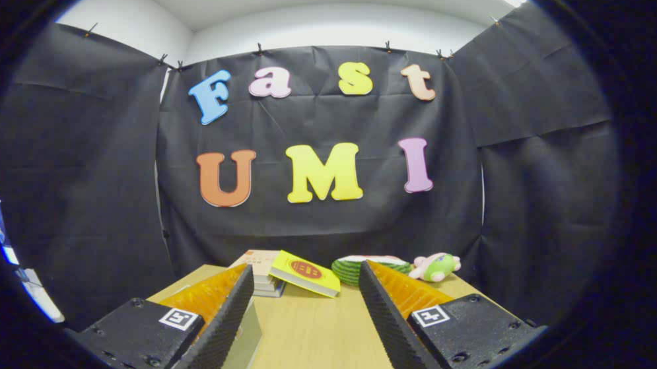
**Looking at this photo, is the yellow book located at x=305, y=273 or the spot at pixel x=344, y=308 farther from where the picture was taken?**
The yellow book located at x=305, y=273

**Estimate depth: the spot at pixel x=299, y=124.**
~1001 millimeters

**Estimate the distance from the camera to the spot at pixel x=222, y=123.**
~971 millimeters

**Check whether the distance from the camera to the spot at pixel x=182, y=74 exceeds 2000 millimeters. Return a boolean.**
False

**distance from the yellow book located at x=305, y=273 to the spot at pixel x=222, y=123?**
~912 millimeters

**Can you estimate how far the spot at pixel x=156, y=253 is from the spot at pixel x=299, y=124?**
~1103 millimeters

